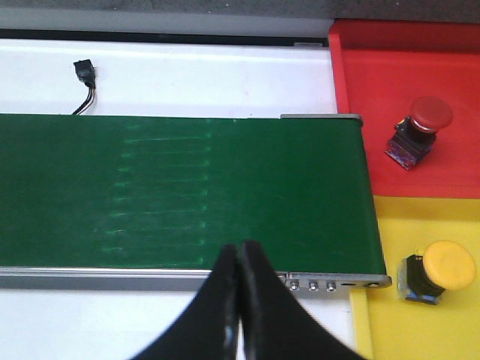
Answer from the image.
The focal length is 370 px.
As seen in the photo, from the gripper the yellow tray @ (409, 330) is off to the right.
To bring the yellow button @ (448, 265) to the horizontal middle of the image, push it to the left.
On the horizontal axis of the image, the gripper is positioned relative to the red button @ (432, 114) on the left.
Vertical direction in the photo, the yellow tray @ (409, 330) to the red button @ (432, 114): up.
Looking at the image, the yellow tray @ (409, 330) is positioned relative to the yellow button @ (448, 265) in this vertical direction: down.
